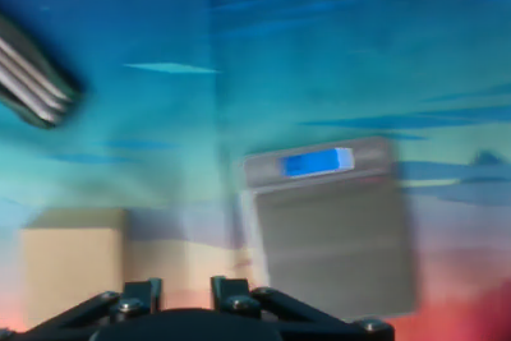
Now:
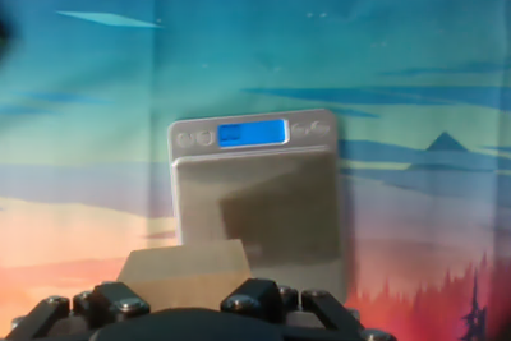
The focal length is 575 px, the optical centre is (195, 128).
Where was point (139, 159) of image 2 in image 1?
[210, 193]
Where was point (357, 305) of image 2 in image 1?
[425, 312]
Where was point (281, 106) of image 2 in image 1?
[337, 136]
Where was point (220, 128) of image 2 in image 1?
[285, 160]
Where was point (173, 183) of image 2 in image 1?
[248, 214]
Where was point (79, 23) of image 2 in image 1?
[147, 73]
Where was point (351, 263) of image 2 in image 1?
[413, 274]
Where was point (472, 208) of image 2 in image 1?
out of view
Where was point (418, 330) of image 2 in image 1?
[478, 330]
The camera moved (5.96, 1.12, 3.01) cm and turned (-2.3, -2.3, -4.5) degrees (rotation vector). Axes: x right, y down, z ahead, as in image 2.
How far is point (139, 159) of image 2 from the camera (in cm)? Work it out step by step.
Match in image 1: (210, 193)
Lens distortion: small
Corrected for the turn = (210, 193) rotated by (2.3, 2.3, 4.5) degrees = (229, 172)
Shift in x = 229 - 139 = 90 px
Pixels from centre = 229 - 195 = 34 px
Depth = (focal length × move right - pixels from centre × move ahead) / shift = (575 × 5.96 - 34 × 3.01) / 90 = (3427 - 102.34) / 90 = 3324.66 / 90 = 36.9 cm
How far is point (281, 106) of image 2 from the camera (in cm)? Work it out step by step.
Match in image 1: (337, 136)
Lens distortion: small
Corrected for the turn = (337, 136) rotated by (2.3, 2.3, 4.5) degrees = (362, 125)
Shift in x = 362 - 281 = 81 px
Pixels from centre = 362 - 195 = 167 px
Depth = (focal length × move right - pixels from centre × move ahead) / shift = (575 × 5.96 - 167 × 3.01) / 81 = (3427 - 502.67) / 81 = 2924.33 / 81 = 36.1 cm
